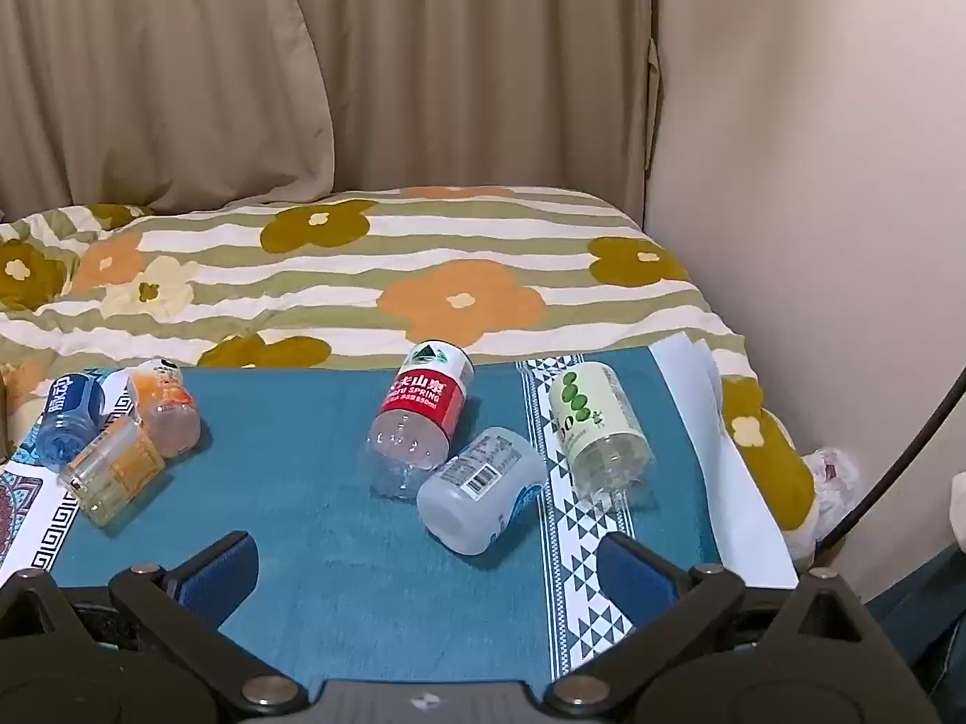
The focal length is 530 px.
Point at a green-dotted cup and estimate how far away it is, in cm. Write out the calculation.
Pixel: (601, 422)
Edge pixels: (560, 446), (636, 416)
Size in pixels = √((636 - 560)² + (446 - 416)²) = 82 px
Real size ≈ 6.1 cm
Distance = focal length · real size / size in pixels = 530 · 6.1 / 82 = 39.4 cm
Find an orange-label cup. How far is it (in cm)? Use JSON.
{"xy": [168, 405], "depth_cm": 41.0}
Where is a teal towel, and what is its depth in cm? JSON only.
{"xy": [331, 543], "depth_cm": 37.3}
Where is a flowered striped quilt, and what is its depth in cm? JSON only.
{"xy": [345, 274], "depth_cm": 101.7}
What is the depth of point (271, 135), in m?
1.276
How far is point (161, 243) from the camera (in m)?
1.179
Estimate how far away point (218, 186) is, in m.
1.403
